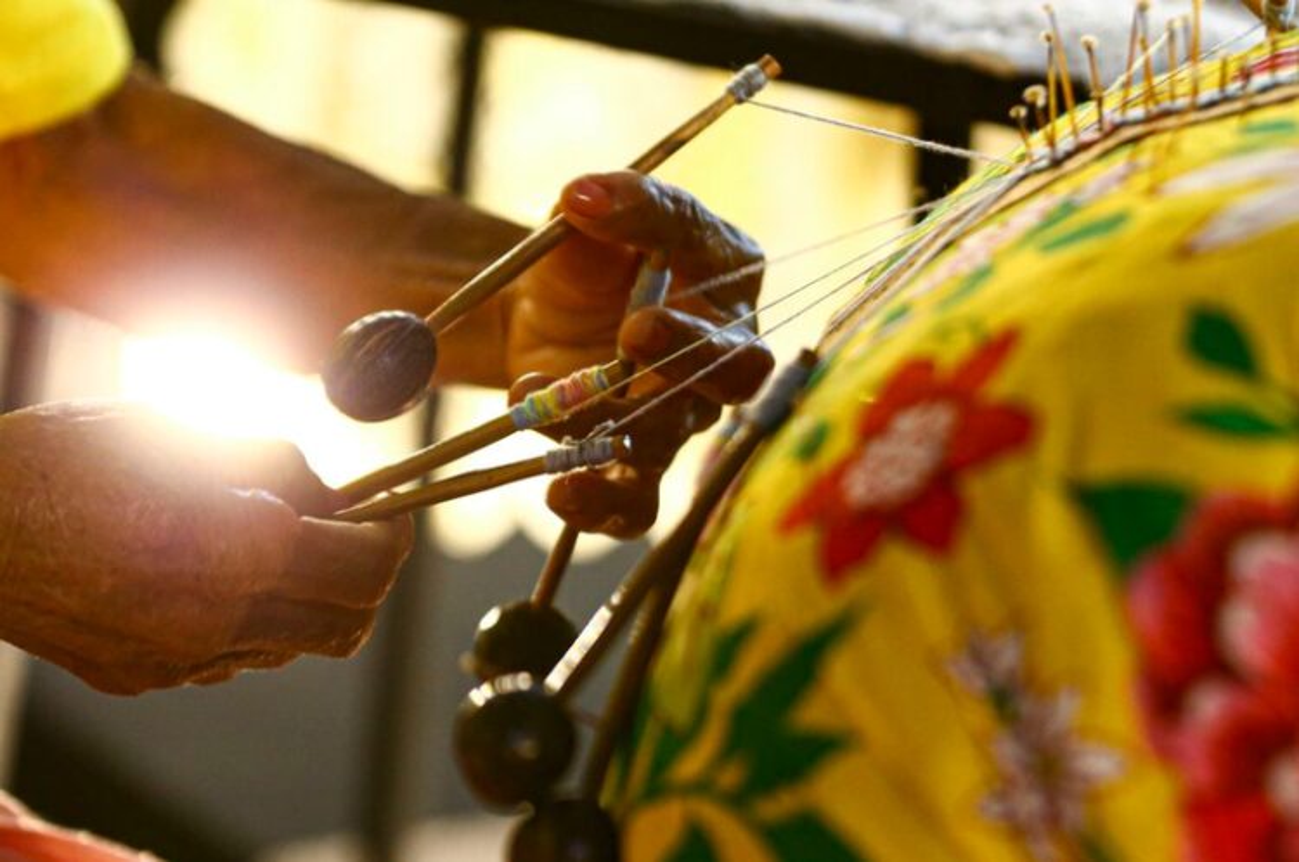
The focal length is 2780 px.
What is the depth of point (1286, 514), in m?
0.623
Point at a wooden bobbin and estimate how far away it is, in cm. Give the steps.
Position in the image: (478, 483)
Edges: (333, 518), (627, 445)
Size in pixels = √((627 - 333)² + (518 - 445)²) = 303 px
Physical size ≈ 9.2 cm
Distance = focal length × physical size / size in pixels = 2780 × 9.2 / 303 = 84.4 cm
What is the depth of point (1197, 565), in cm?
62.7
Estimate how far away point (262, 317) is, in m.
1.259
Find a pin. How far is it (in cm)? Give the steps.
Position in the image: (1052, 80)
Edges: (1046, 32), (1053, 127)
Size in pixels = √((1053 - 1046)² + (127 - 32)²) = 95 px
Physical size ≈ 2.8 cm
Distance = focal length × physical size / size in pixels = 2780 × 2.8 / 95 = 81.9 cm
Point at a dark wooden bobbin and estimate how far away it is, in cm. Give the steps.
Position in the image: (565, 679)
Edges: (492, 804), (811, 353)
Size in pixels = √((811 - 492)² + (804 - 353)²) = 552 px
Physical size ≈ 14.8 cm
Distance = focal length × physical size / size in pixels = 2780 × 14.8 / 552 = 74.5 cm
